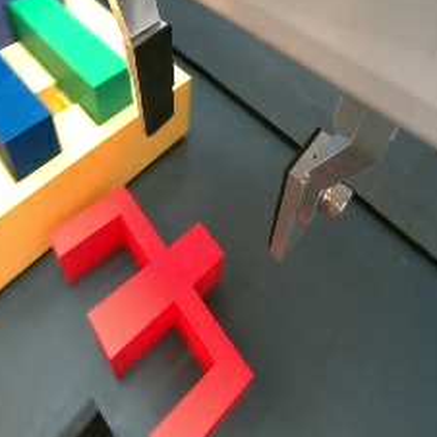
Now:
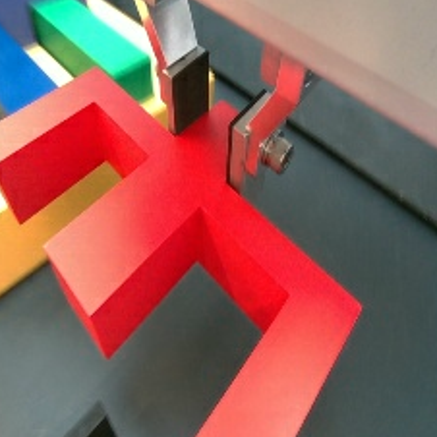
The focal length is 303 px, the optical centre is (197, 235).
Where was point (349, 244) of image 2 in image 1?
[311, 240]
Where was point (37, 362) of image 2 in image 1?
[32, 358]
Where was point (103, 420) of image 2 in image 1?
[95, 413]
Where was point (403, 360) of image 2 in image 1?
[351, 345]
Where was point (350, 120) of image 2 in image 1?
[318, 122]
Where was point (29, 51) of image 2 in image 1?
[8, 49]
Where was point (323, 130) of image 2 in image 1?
[294, 130]
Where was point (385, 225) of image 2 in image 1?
[345, 221]
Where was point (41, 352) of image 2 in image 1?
[35, 349]
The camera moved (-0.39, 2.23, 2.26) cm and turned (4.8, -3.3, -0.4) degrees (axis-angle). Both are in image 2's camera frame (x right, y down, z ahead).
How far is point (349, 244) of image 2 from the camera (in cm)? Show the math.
Match in image 1: (311, 240)
Lens distortion: small
Corrected for the turn = (311, 240) rotated by (-4.8, 3.3, 0.4) degrees = (332, 267)
Parallax in y = 267 - 244 = 23 px
Pixels from centre = 267 - 235 = 32 px
Depth = (focal length × move down - pixels from centre × move ahead) / parallax = (303 × 2.23 - 32 × 2.26) / 23 = (675.69 - 72.32) / 23 = 603.37 / 23 = 26.2 cm
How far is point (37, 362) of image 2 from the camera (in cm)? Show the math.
Match in image 1: (32, 358)
Lens distortion: small, but non-square pixels can throw off triangulation
Depth ≈ 19.4 cm
